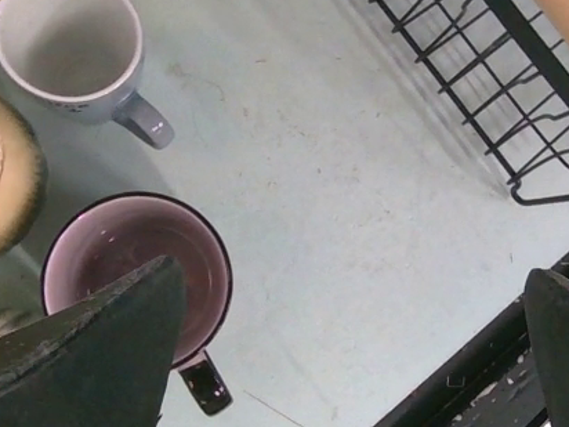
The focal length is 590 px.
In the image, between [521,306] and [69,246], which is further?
[521,306]

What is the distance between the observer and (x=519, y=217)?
16.72 inches

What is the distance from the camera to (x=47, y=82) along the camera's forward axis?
0.377 meters

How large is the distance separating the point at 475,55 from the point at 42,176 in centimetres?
30.4

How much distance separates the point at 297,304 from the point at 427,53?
0.646 feet

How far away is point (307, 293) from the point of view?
1.296ft

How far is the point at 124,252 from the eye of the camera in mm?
326

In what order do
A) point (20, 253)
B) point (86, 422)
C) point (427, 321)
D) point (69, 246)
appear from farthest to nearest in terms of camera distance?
point (427, 321)
point (20, 253)
point (69, 246)
point (86, 422)

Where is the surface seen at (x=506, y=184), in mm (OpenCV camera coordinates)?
(165, -22, 426)

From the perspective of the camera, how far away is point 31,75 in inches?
13.63

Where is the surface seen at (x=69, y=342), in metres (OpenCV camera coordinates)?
(-0.034, 0.020, 0.099)

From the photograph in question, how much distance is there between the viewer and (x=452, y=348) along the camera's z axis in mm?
405

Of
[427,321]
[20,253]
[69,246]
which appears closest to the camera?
[69,246]

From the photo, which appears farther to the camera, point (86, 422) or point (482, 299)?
point (482, 299)

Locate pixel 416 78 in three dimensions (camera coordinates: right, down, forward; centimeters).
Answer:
(9.7, -9.9, 42.5)

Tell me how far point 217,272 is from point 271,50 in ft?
0.578

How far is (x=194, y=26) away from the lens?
40.5 cm

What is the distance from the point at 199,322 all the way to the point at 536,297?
20.4cm

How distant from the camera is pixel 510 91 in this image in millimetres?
431

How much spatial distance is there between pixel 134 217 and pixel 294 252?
12.1 centimetres

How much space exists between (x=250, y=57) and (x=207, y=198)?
0.101 meters

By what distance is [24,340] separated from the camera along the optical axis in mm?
100
